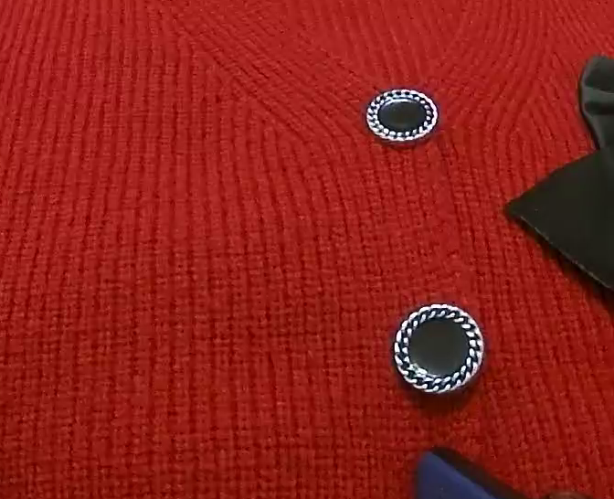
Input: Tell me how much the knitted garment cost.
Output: I can't tell its price from the photo.
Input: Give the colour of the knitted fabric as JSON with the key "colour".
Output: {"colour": "red"}
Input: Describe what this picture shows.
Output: A close-up of a red ribbed knit garment with two round, dark-centred buttons edged in a silvery chain pattern, with a black piece at the right edge and a dark and blue object at the bottom.
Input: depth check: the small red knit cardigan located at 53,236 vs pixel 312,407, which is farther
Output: the small red knit cardigan located at 53,236
